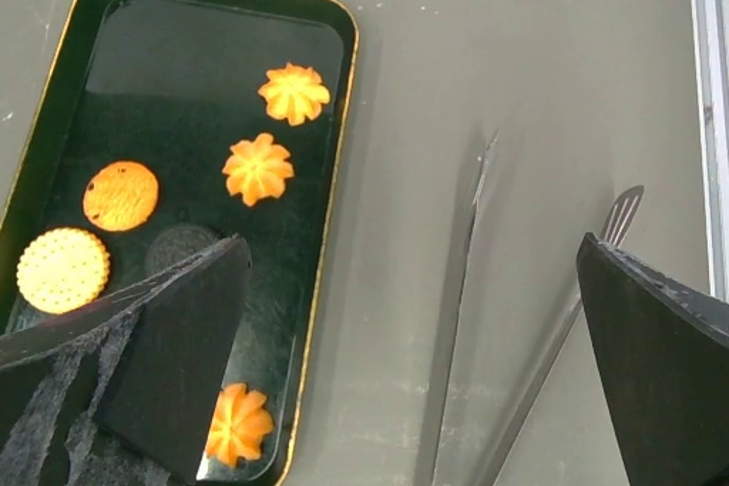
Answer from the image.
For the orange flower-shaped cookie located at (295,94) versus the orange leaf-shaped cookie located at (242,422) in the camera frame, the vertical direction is up.
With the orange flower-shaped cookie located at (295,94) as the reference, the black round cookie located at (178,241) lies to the left in the picture.
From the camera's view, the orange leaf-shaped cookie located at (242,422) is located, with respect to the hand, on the left.
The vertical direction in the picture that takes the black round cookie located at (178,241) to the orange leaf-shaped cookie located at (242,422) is down.
